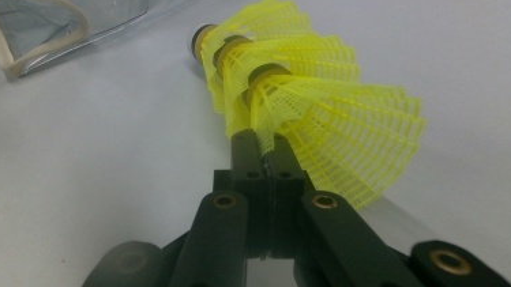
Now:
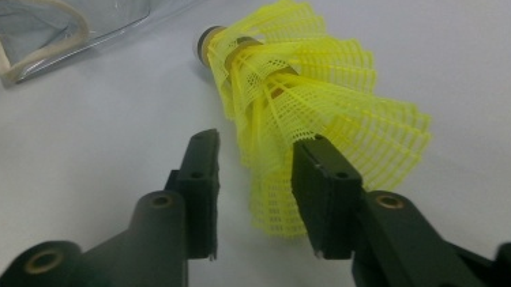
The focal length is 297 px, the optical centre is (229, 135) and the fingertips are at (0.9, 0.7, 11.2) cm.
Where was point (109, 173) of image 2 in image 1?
[107, 165]
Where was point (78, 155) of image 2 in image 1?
[77, 147]
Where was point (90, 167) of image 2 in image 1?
[89, 159]
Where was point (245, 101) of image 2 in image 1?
[234, 95]
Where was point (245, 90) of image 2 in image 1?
[234, 85]
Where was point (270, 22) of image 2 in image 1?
[259, 20]
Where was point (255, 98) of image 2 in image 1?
[242, 92]
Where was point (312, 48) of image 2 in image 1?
[297, 44]
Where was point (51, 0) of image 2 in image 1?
out of view
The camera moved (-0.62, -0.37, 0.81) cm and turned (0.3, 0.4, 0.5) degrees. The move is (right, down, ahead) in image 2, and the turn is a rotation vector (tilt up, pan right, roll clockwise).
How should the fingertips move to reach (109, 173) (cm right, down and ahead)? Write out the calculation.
Match in image 1: (107, 165)
Lens distortion: small
Corrected for the turn = (107, 165) rotated by (-0.3, -0.4, -0.5) degrees = (105, 168)
Shift in y = 168 − 173 = -5 px, too small to triangulate
Depth ≈ 15.3 cm
Right of the camera = (x − centre x) × depth / focal length = (109 − 229) × 15.3 / 297 = -6.2 cm
Down from the camera = (y − centre y) × depth / focal length = (173 − 135) × 15.3 / 297 = 2.0 cm
Offset = (right, down, depth) − fingertips = (-6.2, 2.0, 15.3) − (0.9, 0.7, 11.2) = (-7.1, 1.3, 4.1) cm
Would the fingertips close on that exact spot? no
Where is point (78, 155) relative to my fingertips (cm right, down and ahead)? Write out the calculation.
Match in image 1: (77, 147)
Lens distortion: small
Corrected for the turn = (77, 147) rotated by (-0.3, -0.4, -0.5) degrees = (74, 150)
Shift in y = 150 − 155 = -5 px, too small to triangulate
Depth ≈ 16.3 cm
Right of the camera = (x − centre x) × depth / focal length = (78 − 229) × 16.3 / 297 = -8.3 cm
Down from the camera = (y − centre y) × depth / focal length = (155 − 135) × 16.3 / 297 = 1.1 cm
Offset = (right, down, depth) − fingertips = (-8.3, 1.1, 16.3) − (0.9, 0.7, 11.2) = (-9.2, 0.4, 5.1) cm
Would the fingertips close on that exact spot? no
